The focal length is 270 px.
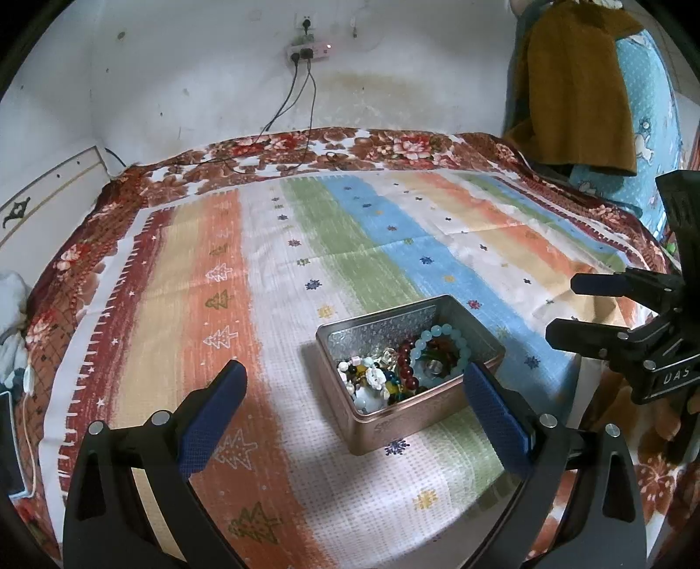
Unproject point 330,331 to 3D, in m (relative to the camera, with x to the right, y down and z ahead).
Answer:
(-0.021, 0.036, 0.225)

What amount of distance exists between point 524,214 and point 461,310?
2.024 ft

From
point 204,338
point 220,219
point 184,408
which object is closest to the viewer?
point 184,408

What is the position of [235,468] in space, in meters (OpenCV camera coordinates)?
(-0.098, 0.147, 0.169)

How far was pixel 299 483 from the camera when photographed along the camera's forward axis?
167 millimetres

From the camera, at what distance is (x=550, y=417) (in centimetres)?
6.2

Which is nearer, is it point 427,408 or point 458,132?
point 427,408

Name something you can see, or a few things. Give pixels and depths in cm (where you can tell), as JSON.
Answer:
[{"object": "open rectangular copper-toned metal tin", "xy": [407, 420], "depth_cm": 18.1}, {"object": "dark red bead strand", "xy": [404, 362]}, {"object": "chunky pale aqua bead bracelet", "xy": [442, 350]}, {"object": "brown floral blanket", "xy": [394, 145], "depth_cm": 98.7}, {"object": "white power strip", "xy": [320, 51]}]

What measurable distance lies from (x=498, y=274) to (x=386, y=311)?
11.03 inches

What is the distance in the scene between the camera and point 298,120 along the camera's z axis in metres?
0.971

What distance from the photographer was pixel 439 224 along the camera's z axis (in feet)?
1.756

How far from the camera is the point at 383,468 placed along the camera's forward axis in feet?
0.603

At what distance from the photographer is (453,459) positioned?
18.7 cm

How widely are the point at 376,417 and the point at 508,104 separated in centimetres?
178.0

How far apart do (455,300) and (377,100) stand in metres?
1.144

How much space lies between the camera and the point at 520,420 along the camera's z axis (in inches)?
2.54

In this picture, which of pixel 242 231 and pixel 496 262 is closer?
pixel 496 262

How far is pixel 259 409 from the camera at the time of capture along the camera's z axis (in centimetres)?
21.7
